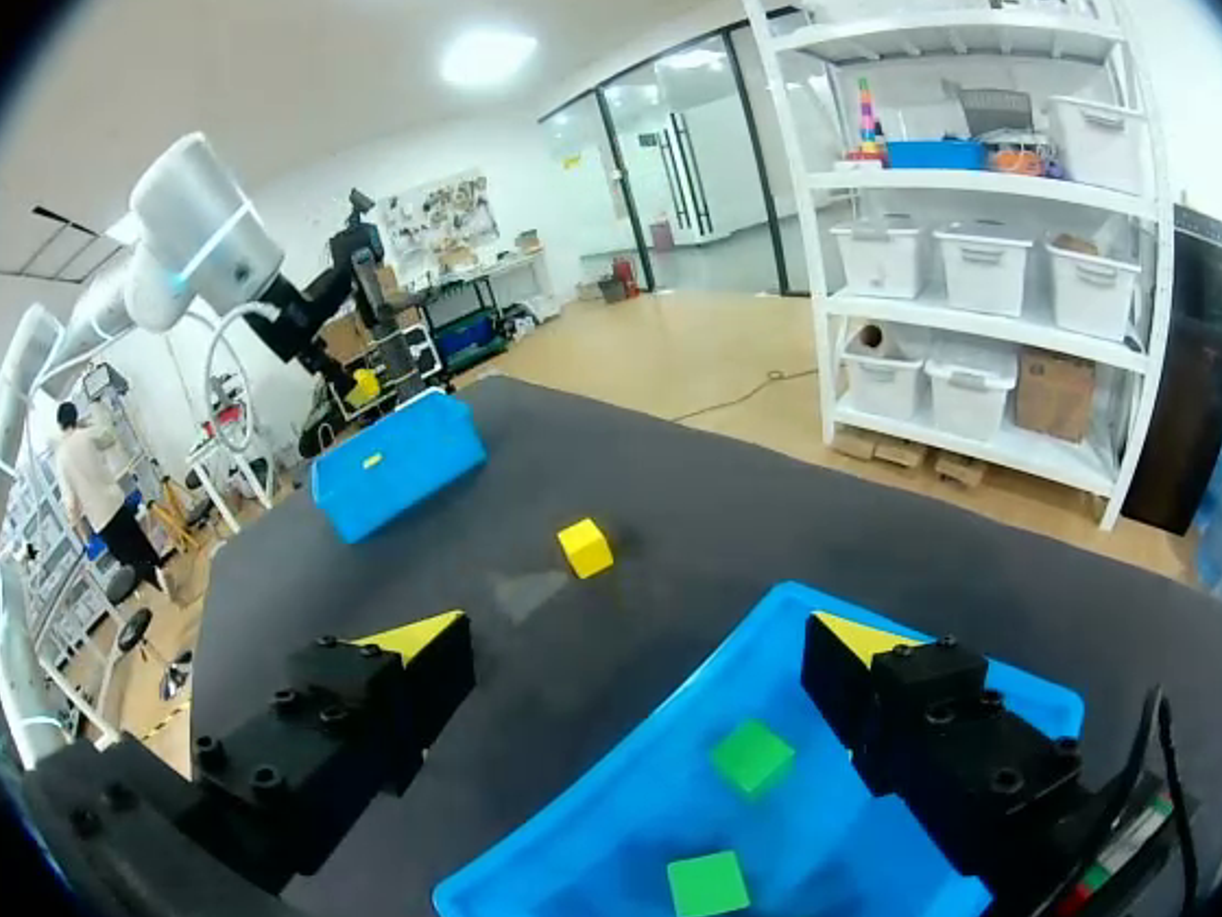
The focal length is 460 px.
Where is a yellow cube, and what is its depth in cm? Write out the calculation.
Location: (583, 540)
Edges: (574, 525), (598, 571)
Size in the image = sqrt((598 - 574)^2 + (571 - 525)^2) = 52 px
Real size ≈ 4.1 cm
Distance = focal length * real size / size in the image = 460 * 4.1 / 52 = 36.3 cm
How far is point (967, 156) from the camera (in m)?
0.814
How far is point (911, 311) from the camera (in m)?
1.136
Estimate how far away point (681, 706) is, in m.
0.177
